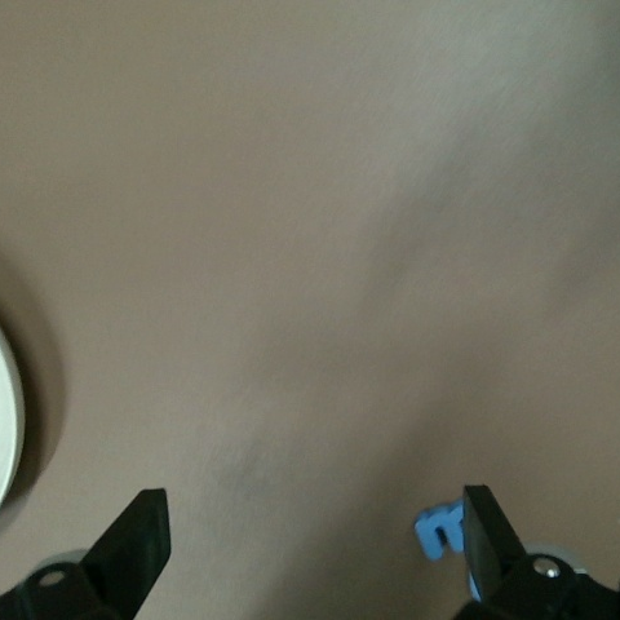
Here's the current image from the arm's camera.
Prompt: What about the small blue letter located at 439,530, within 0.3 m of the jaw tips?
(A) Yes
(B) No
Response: (A) Yes

